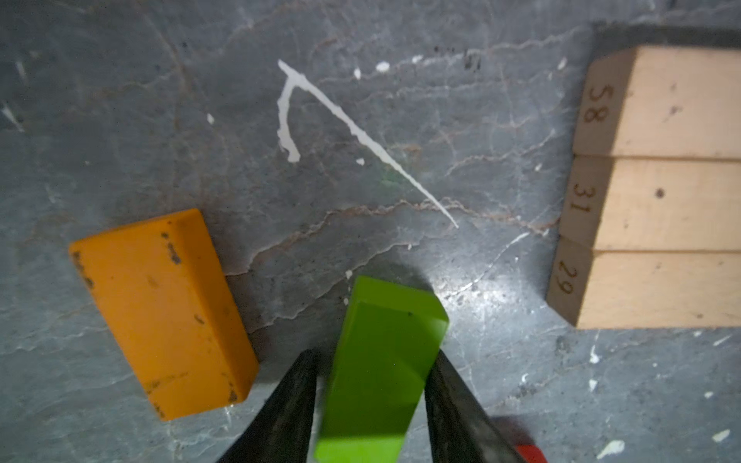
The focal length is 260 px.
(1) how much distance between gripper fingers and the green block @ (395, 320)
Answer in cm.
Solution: 3.1 cm
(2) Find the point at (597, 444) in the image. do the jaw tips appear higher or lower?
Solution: higher
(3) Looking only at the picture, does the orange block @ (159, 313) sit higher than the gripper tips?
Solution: yes
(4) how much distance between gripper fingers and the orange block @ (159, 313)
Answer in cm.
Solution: 6.7 cm
